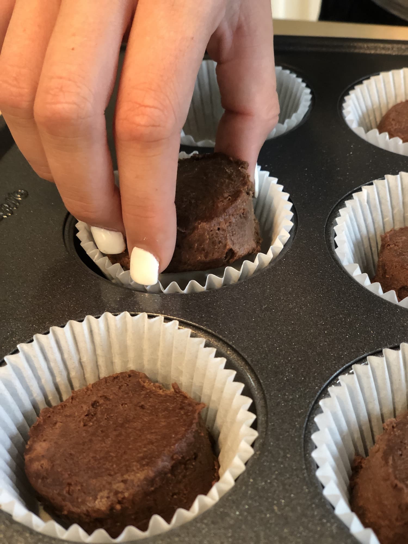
Prompt: The white paper cupcake liner near (218, 277) vs the chocolate brownie round near (120, 453): is the first one nearer the camera? Yes or no?
Response: no

Prompt: Is the camera more than 20 centimetres away from the surface at (273, 146)? Yes or no?
Response: yes

Prompt: What's the distance to the surface at (361, 210) from the camera position? In centimetres, please.
Response: 26.1 centimetres

